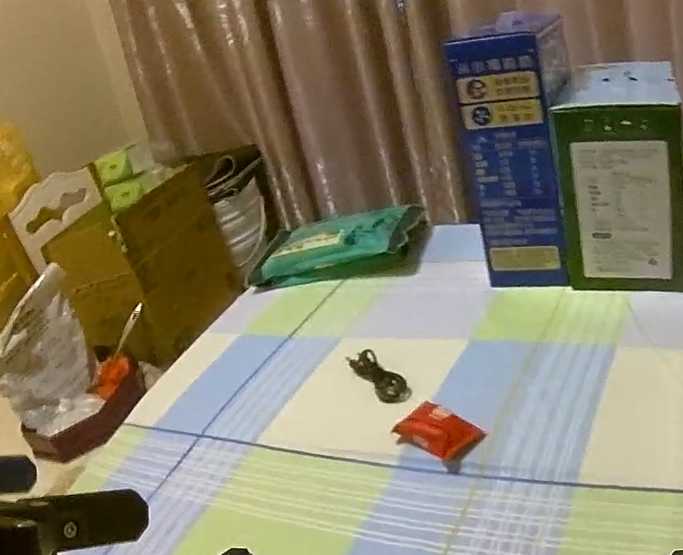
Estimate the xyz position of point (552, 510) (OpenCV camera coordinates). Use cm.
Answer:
(14.4, 15.8, 38.5)

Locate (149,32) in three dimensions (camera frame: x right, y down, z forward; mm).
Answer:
(-683, -862, 1952)

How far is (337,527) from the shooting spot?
0.434 meters

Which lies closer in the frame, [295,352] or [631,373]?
[631,373]

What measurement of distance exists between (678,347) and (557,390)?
0.414 ft

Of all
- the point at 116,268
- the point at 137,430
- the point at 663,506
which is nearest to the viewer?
the point at 663,506

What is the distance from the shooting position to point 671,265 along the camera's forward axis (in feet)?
1.860

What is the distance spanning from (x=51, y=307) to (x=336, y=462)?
1.005 m

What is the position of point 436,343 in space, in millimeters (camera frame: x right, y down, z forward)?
(96, 67, 616)

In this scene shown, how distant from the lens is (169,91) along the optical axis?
80.29 inches

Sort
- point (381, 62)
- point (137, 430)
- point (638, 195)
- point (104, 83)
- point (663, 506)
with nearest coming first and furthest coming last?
point (663, 506), point (638, 195), point (137, 430), point (381, 62), point (104, 83)

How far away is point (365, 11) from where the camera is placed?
5.181 ft

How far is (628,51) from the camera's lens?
1.344 m

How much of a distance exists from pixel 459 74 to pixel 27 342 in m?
1.087

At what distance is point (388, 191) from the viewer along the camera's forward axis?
5.939 feet

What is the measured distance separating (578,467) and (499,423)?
0.279ft

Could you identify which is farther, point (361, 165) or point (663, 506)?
point (361, 165)

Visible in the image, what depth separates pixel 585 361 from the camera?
1.712 feet

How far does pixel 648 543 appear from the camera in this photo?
33.2 cm

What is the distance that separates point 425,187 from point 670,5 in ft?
2.714

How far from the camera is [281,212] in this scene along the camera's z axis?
1935mm

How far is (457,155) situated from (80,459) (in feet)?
3.931

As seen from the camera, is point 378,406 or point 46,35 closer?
point 378,406
